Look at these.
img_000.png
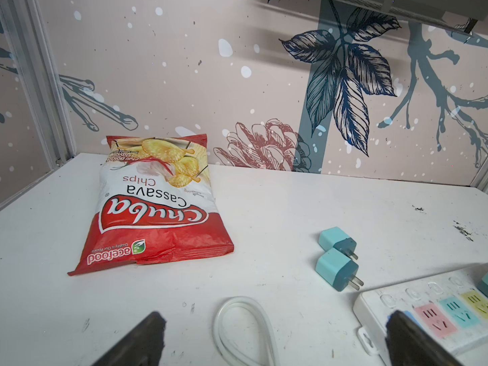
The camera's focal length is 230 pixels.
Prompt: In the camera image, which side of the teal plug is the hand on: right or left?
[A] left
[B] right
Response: [A] left

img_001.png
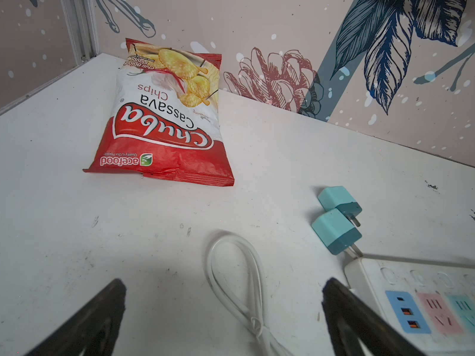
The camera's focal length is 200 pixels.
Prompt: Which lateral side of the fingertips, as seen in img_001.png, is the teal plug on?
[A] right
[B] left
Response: [A] right

